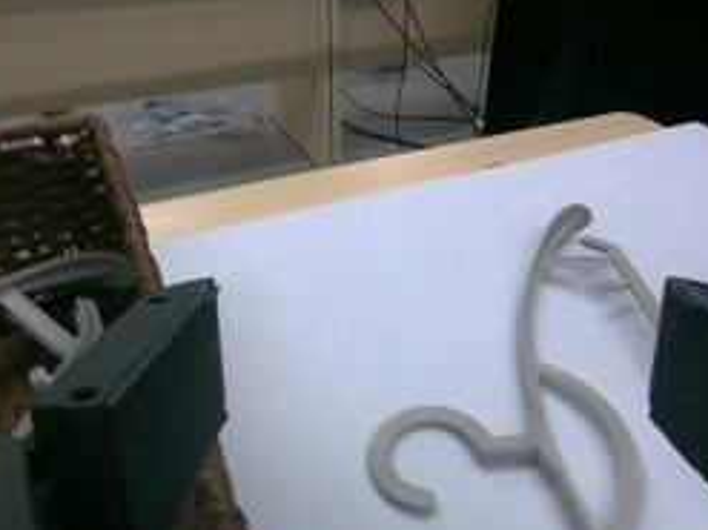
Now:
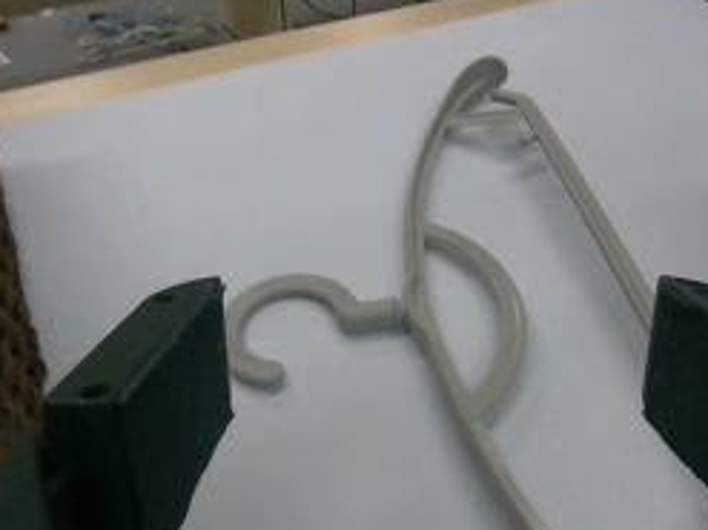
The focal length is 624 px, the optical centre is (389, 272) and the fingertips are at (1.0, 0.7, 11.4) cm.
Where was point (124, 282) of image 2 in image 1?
[279, 403]
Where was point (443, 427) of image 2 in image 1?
out of view
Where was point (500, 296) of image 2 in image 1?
[614, 436]
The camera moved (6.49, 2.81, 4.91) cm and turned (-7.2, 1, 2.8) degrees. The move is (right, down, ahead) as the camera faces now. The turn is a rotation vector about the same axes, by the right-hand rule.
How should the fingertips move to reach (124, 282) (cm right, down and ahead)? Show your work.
Same point in image 1: (279, 403)
Lens distortion: small
With the camera's turn undone = (279, 403) rotated by (7.2, -1, -2.8) degrees = (274, 328)
Disparity in x = 274 - 124 = 150 px
Pixels from centre = 274 - 389 = -115 px
Depth = (focal length * move right - pixels from centre * move ahead) / disparity = (624 * 6.49 - (-115) * 4.91) / 150 = (4049.76 - (-564.65)) / 150 = 4614.41 / 150 = 30.8 cm
Right of the camera = (x - centre x) * depth / focal length = (124 - 389) * 30.8 / 624 = -13.1 cm
Down from the camera = (y - centre y) * depth / focal length = (282 - 272) * 30.8 / 624 = 0.5 cm
Offset = (right, down, depth) - fingertips = (-13.1, 0.5, 30.8) - (1.0, 0.7, 11.4) = (-14.1, -0.2, 19.4) cm
Between the fingers? no
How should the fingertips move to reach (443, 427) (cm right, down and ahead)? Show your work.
Same point in image 1: out of view, so can't triangulate
Estimated depth ~ 24.5 cm
Right of the camera = (x - centre x) * depth / focal length = (443 - 389) * 24.5 / 624 = 2.1 cm
Down from the camera = (y - centre y) * depth / focal length = (427 - 272) * 24.5 / 624 = 6.1 cm
Offset = (right, down, depth) - fingertips = (2.1, 6.1, 24.5) - (1.0, 0.7, 11.4) = (1.1, 5.4, 13.1) cm
Between the fingers? no
